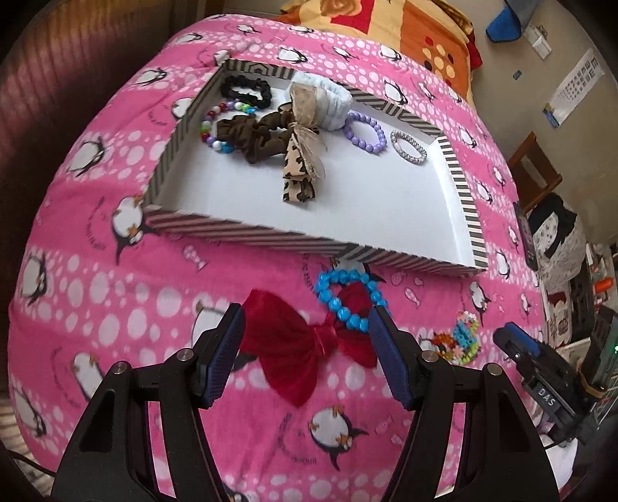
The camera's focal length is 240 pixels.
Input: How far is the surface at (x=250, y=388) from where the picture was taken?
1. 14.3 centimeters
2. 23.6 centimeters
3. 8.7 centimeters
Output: 1. 14.3 centimeters
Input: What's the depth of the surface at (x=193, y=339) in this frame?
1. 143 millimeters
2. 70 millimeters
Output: 1. 143 millimeters
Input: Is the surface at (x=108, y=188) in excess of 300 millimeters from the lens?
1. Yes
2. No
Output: 2. No
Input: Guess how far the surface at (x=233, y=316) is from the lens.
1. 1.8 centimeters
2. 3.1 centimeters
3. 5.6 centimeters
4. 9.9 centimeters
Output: 4. 9.9 centimeters
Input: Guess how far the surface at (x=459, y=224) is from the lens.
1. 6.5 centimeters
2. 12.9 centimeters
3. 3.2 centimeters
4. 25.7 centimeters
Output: 4. 25.7 centimeters
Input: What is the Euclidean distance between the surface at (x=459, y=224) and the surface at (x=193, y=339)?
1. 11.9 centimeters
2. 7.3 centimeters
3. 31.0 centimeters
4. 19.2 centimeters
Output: 3. 31.0 centimeters
